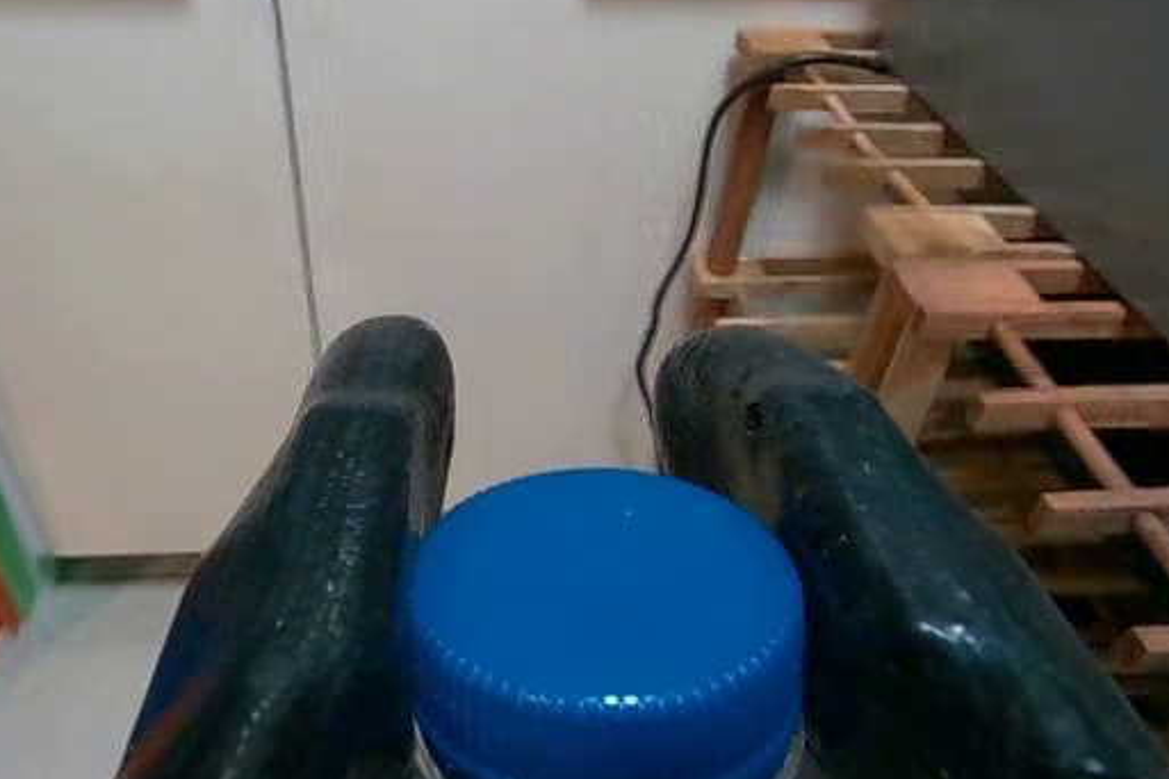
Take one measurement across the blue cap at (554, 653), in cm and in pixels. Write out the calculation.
True size ≈ 2.6 cm
Edge pixels: (411, 653), (803, 653)
Apparent size = 803 - 411 = 392 px
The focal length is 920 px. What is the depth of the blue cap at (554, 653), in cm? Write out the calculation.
Distance = focal length * true size / apparent size = 920 * 2.6 / 392 = 6.1 cm
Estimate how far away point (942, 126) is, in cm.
50.8
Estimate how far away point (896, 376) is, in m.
0.407
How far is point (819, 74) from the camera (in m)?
0.571
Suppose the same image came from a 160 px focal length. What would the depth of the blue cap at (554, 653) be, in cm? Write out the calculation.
Distance = focal length * true size / apparent size = 160 * 2.6 / 392 = 1.1 cm
